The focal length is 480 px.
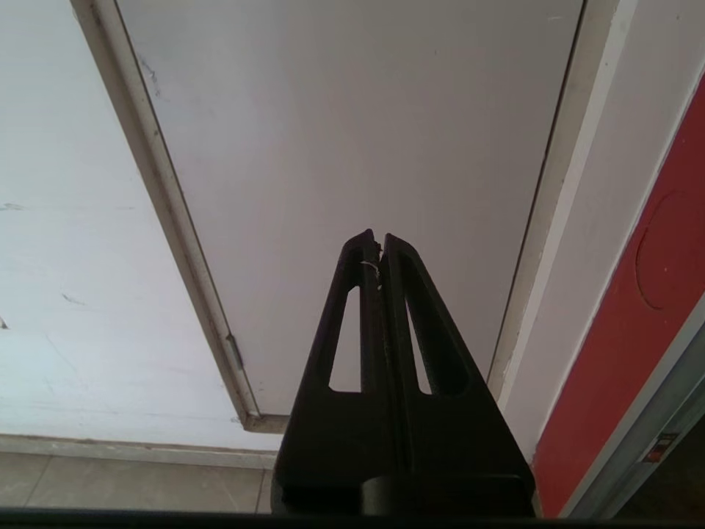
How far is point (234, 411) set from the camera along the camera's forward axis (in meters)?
1.06

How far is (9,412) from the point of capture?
116.9 cm

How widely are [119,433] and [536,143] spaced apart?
1170 mm

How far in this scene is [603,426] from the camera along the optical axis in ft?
2.36

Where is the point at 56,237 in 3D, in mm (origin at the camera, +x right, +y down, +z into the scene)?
(-466, -43, 737)

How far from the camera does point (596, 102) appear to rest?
55.2 centimetres

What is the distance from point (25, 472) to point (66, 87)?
1173mm

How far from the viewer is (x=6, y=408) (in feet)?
3.80

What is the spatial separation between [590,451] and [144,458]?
1.07 m

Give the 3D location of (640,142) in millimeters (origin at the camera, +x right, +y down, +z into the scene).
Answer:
(332, -141, 561)

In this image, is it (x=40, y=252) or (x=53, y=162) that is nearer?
(x=53, y=162)

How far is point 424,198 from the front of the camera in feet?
2.22

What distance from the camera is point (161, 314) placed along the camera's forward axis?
0.85 m

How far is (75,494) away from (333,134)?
3.922ft

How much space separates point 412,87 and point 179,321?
571 millimetres

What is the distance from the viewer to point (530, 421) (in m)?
0.99

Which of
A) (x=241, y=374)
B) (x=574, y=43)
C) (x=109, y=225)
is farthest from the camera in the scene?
(x=241, y=374)

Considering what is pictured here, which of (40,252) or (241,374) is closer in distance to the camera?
(40,252)

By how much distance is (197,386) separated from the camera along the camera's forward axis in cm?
100.5

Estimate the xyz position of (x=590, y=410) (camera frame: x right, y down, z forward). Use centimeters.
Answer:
(38.0, 23.2, 76.8)

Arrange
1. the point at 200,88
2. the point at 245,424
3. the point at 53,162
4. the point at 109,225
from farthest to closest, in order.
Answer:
the point at 245,424
the point at 109,225
the point at 53,162
the point at 200,88

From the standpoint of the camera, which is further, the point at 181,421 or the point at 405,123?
the point at 181,421

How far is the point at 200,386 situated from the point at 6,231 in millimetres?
468
